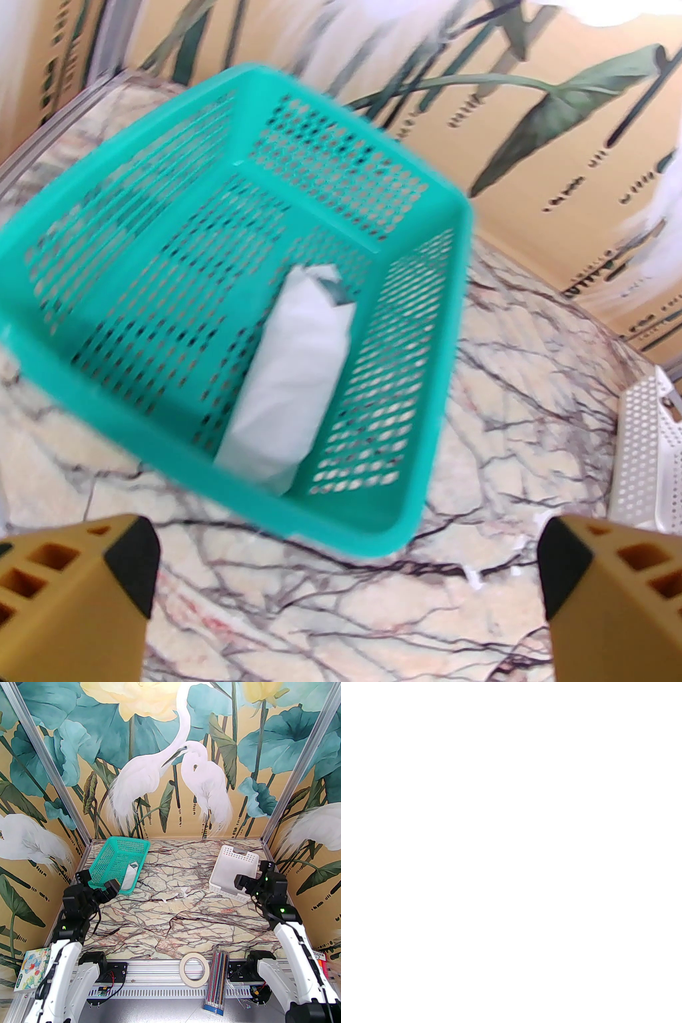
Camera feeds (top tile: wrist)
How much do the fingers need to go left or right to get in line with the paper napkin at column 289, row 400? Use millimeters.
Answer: left 28 mm
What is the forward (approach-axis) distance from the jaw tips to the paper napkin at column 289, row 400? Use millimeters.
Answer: ~179 mm
